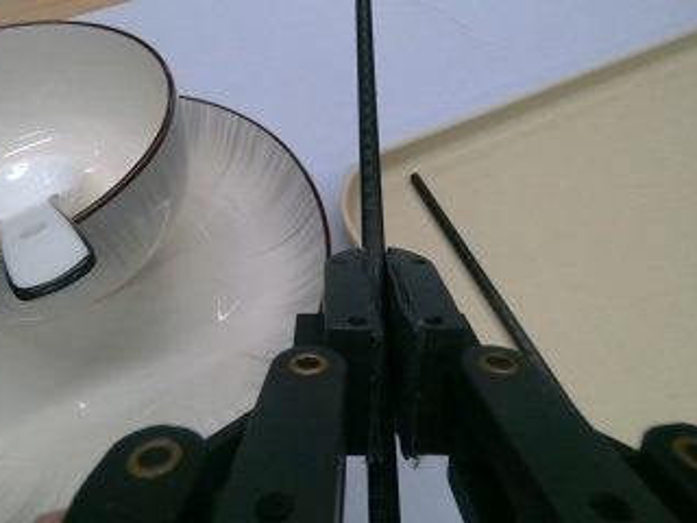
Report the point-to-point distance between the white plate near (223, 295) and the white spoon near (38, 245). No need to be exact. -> about 3 inches
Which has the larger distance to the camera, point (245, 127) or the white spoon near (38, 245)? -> point (245, 127)
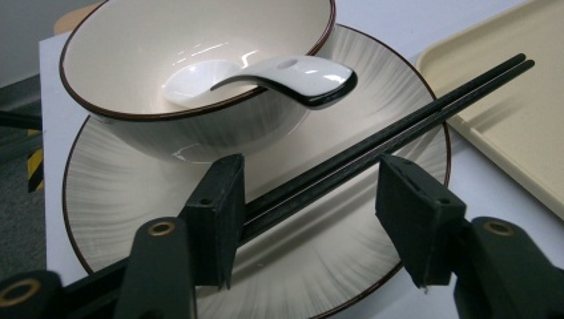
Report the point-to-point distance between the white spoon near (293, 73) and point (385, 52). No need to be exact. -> about 4 inches
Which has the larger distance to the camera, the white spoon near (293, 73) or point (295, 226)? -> point (295, 226)
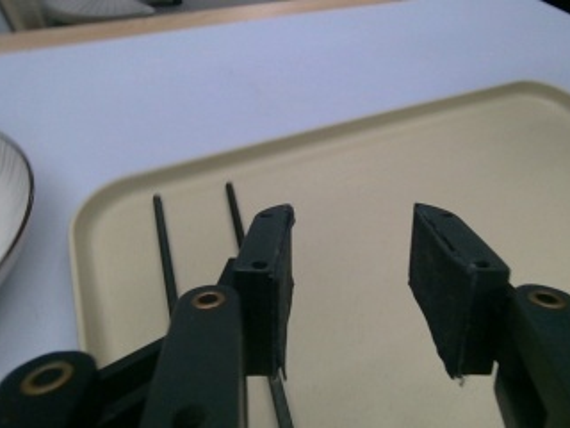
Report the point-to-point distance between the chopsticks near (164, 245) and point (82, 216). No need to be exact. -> about 2 inches
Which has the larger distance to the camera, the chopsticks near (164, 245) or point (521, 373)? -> the chopsticks near (164, 245)
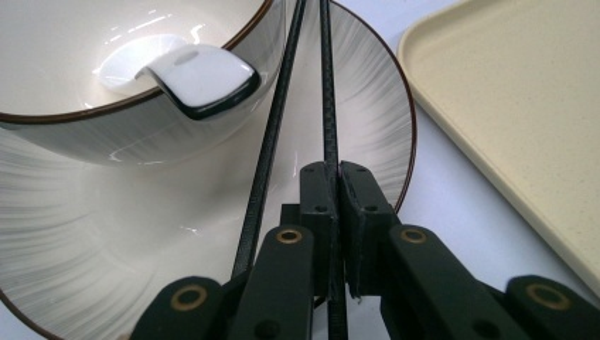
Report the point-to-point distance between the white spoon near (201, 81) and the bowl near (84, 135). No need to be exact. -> about 2 inches
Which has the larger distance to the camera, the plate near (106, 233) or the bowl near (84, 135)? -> the plate
